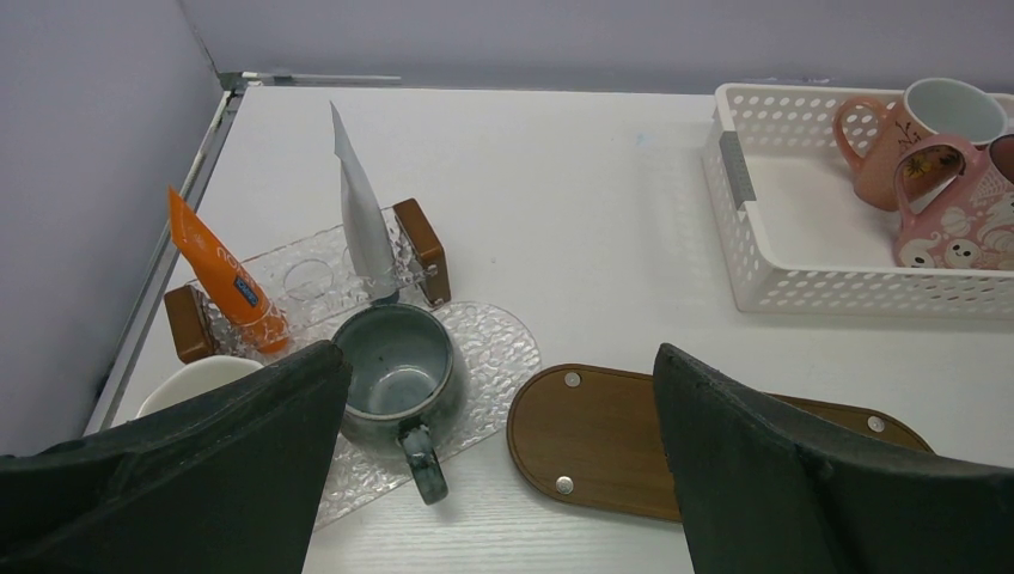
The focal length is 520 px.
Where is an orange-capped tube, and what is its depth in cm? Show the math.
Pixel: (237, 295)
Endpoints: (204, 286), (235, 259)
Size in pixels = sqrt((235 - 204)**2 + (286 - 259)**2) = 41 px
Real size ~ 2.4 cm
Depth = focal length * real size / size in pixels = 520 * 2.4 / 41 = 30.4 cm
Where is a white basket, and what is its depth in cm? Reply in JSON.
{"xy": [807, 239], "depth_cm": 49.0}
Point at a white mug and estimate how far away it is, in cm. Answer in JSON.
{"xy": [209, 373], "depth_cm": 29.2}
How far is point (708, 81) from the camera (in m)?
0.620
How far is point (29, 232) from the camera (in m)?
0.377
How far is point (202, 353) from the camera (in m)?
0.339
